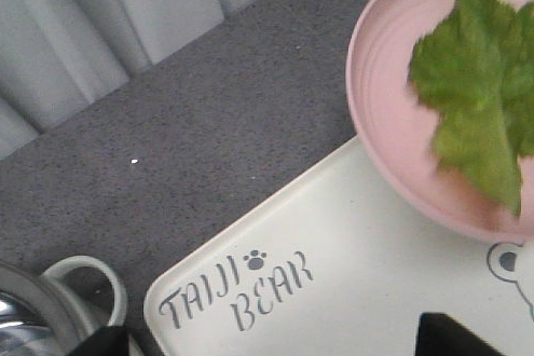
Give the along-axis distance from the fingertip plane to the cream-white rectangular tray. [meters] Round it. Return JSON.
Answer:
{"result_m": 0.28}
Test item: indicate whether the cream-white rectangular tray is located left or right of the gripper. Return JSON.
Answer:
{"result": "right"}
